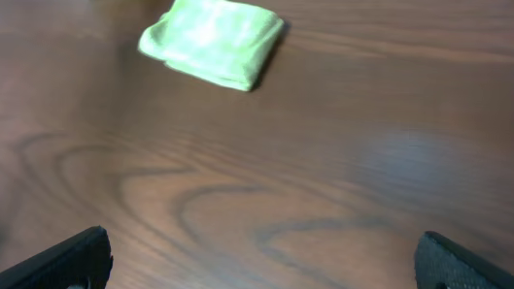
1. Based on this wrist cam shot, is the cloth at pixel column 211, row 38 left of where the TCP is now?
yes
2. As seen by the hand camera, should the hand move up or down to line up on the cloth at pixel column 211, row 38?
Move the hand up.
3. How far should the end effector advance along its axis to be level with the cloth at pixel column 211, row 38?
Around 331 millimeters to go.
